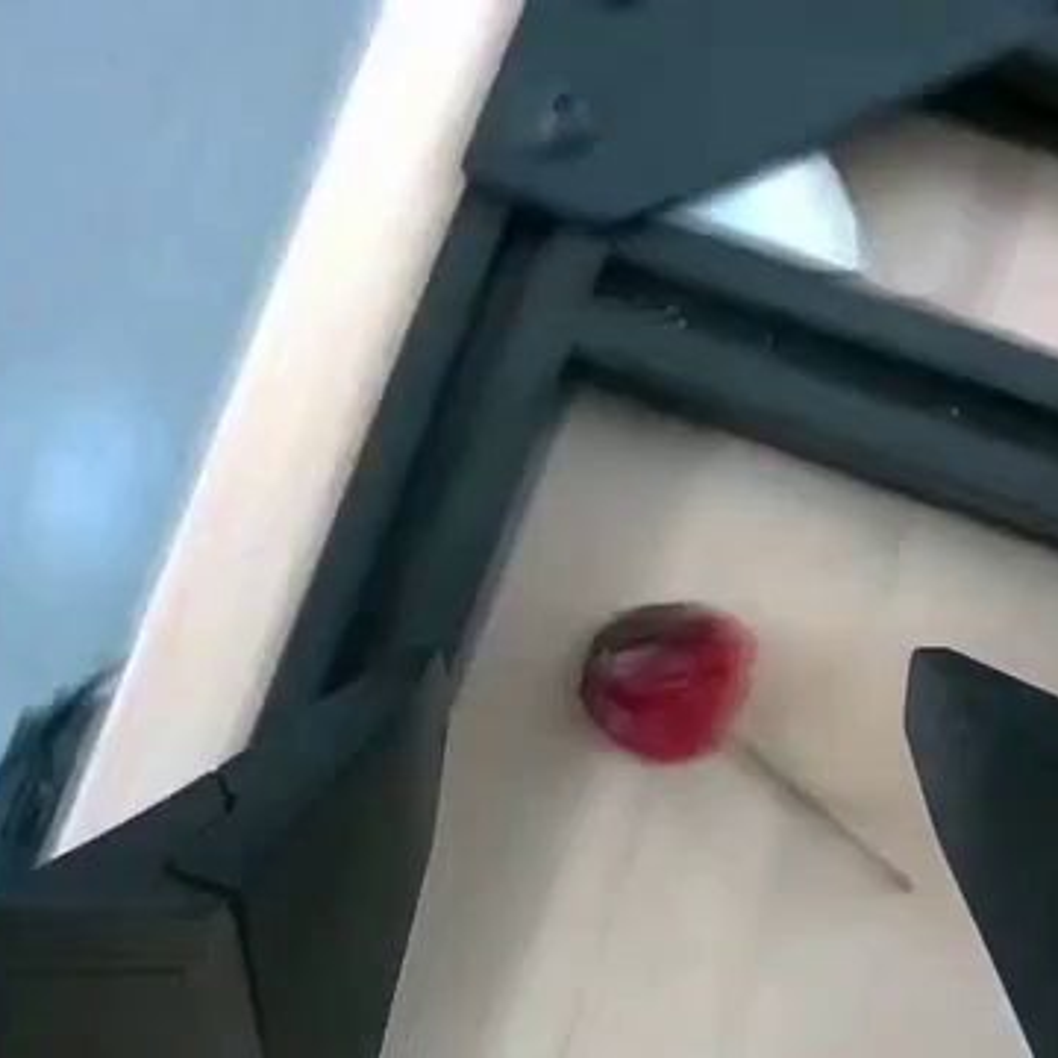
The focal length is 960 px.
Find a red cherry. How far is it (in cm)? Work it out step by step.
Pixel: (665, 677)
Opposite edges: (589, 655), (743, 706)
Span in pixels = √((743 − 589)² + (706 − 655)²) = 162 px
Real span ≈ 2.1 cm
Depth = focal length × real span ÷ span in pixels = 960 × 2.1 ÷ 162 = 12.4 cm
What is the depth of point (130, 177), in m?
0.149
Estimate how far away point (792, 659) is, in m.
0.133
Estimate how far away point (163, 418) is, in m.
0.146
